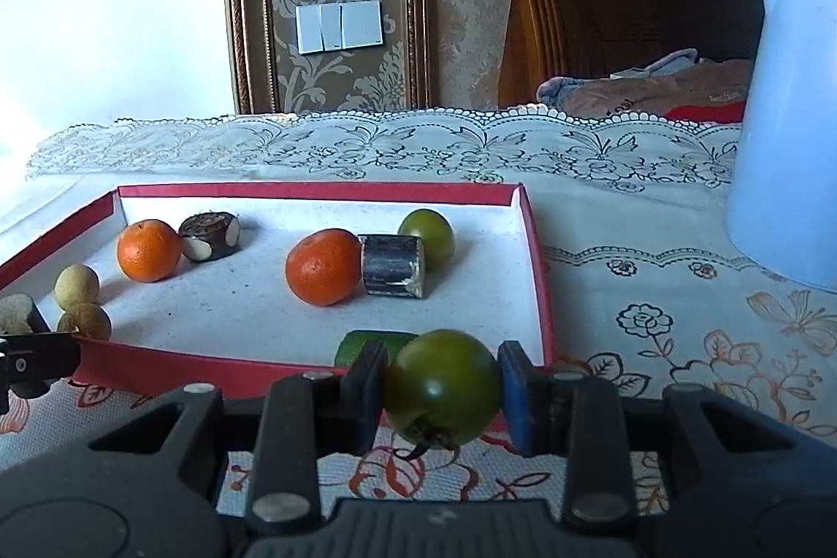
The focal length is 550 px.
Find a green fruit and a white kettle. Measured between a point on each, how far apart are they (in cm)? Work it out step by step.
Green fruit: pixel (442, 383), depth ≈ 12.0 cm
White kettle: pixel (832, 169), depth ≈ 26.9 cm
Gap in the image plane ≈ 24.7 cm
Depth gap = 26.9 - 12.0 = 14.9 cm
Distance = √(gap in the image plane² + depth gap²) = √(24.7² + 14.9²) = 28.8 cm
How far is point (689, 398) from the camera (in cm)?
8.2
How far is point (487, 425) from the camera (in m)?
0.122
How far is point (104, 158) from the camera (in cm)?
57.1
